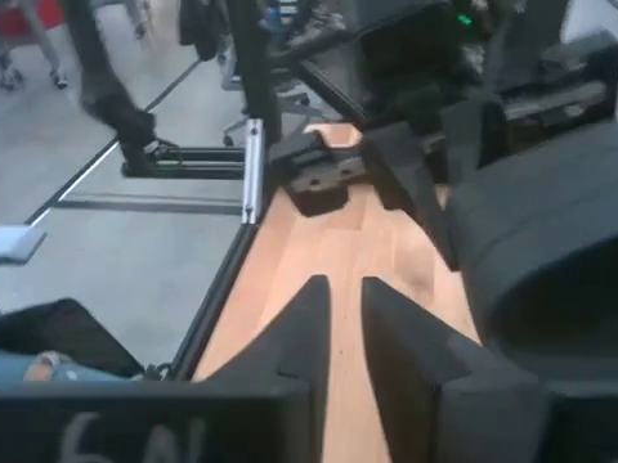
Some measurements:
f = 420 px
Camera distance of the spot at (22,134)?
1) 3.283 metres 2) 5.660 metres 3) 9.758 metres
1
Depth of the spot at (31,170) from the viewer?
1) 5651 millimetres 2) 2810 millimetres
2
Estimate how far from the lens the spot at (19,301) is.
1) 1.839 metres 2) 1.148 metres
1
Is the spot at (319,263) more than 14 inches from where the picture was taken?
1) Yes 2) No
1
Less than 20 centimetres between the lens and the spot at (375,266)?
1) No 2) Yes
1
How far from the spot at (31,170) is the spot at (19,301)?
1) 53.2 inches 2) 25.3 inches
1
